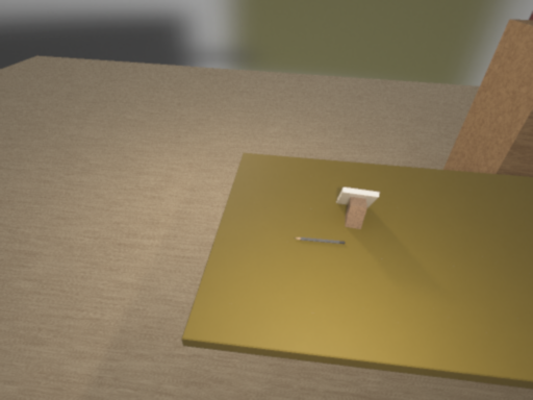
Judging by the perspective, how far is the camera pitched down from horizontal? 38 deg
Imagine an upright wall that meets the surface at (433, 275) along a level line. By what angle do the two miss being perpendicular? 0 deg
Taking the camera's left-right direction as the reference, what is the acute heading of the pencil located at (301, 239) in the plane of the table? 5 deg
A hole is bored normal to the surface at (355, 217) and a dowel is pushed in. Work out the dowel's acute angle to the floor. 0 deg
